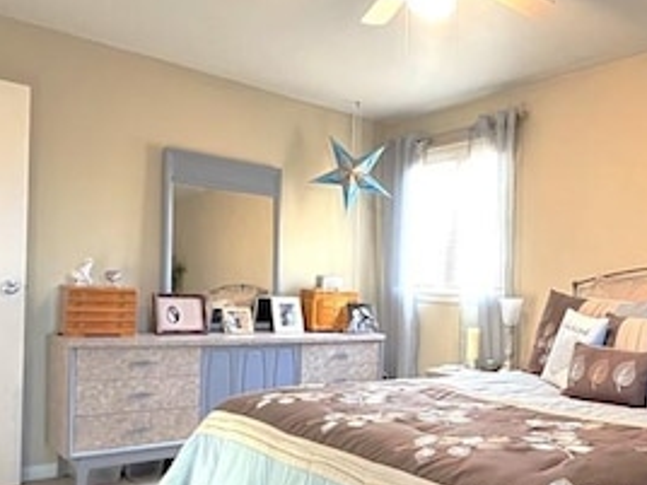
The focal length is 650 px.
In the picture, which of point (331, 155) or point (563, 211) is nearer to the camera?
point (563, 211)

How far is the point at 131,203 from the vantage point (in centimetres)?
450

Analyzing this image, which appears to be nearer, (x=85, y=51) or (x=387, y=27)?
(x=387, y=27)

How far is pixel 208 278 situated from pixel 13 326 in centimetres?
112

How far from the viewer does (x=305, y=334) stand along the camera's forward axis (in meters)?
4.58

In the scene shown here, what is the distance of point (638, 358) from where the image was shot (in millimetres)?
2200

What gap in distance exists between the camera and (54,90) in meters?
4.32

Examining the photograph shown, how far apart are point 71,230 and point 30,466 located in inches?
53.4

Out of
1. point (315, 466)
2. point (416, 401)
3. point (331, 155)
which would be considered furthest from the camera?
point (331, 155)

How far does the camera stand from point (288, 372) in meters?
4.32

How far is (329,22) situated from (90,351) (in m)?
2.13

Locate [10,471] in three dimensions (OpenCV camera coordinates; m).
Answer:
(-1.59, 1.26, 3.95)

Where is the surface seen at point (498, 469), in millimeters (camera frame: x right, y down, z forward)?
(390, 506, 1355)

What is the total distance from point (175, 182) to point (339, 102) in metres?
1.32

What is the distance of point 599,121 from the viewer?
3606 mm

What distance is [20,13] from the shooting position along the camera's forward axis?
4.13m

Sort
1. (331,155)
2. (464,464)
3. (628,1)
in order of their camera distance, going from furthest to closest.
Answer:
(331,155)
(628,1)
(464,464)

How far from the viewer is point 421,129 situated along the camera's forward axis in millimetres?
5035

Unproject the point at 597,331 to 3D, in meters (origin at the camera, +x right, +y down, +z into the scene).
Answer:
(1.19, 0.38, 2.59)

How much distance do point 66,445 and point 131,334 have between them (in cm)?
68

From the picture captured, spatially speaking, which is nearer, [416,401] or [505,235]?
[416,401]

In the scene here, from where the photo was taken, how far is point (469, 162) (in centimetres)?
451

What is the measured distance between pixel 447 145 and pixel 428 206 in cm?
47
